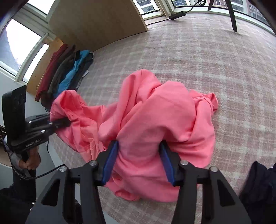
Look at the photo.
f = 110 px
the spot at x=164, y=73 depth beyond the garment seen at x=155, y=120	10 cm
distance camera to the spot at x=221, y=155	12 cm
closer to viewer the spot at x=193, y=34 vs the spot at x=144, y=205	the spot at x=144, y=205
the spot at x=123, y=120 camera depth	12 cm
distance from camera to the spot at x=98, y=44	43 cm
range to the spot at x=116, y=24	30 cm
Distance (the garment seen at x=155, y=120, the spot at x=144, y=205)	17 cm
